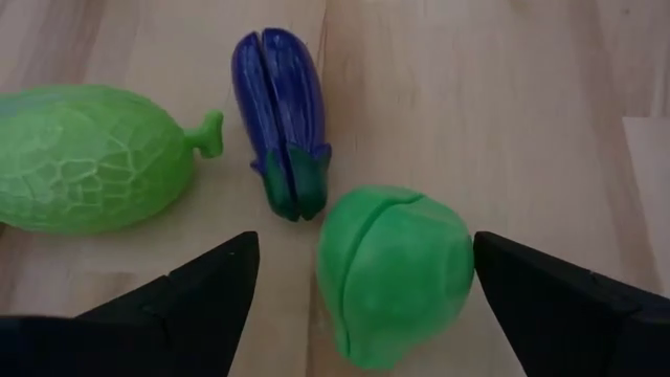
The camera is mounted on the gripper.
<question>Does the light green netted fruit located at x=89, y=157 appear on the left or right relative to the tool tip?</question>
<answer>left</answer>
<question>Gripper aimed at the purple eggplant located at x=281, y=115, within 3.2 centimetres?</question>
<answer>No</answer>
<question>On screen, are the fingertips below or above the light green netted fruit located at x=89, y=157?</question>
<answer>Below</answer>
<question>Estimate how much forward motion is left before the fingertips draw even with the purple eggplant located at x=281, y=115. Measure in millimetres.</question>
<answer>26</answer>
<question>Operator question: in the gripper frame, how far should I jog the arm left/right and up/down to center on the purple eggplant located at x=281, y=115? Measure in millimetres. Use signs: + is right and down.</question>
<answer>(-30, -39)</answer>
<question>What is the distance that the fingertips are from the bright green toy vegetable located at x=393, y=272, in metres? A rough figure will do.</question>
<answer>0.02</answer>
